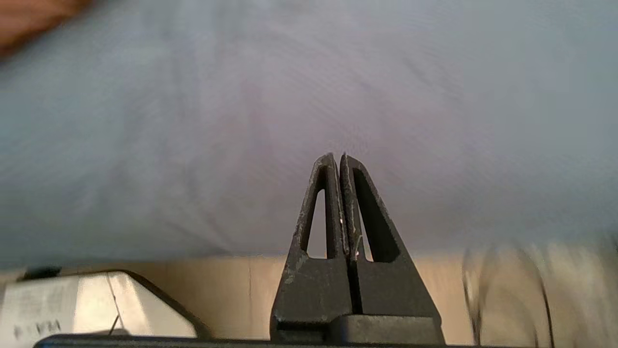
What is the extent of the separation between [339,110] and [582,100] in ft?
0.822

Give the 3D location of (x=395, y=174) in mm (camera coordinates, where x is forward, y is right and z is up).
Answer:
(277, 75, 0)

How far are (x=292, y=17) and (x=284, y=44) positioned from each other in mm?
35

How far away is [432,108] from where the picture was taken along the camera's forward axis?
294 millimetres

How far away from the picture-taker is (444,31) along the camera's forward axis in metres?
0.322

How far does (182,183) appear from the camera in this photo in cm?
26.3

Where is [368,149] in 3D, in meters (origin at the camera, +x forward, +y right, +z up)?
(0.277, 0.051, 0.023)

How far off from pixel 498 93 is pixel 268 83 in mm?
226

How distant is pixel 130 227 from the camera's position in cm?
26.9

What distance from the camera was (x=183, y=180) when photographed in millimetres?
263

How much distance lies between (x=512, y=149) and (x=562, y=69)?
0.111 m

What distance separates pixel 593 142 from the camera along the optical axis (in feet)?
1.000

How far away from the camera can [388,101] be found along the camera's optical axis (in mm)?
292

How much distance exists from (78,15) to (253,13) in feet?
0.519

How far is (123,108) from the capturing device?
27.3 centimetres

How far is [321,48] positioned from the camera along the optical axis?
306 millimetres

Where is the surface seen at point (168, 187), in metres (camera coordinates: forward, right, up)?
(0.263, -0.121, -0.011)

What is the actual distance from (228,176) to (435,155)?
0.610 feet
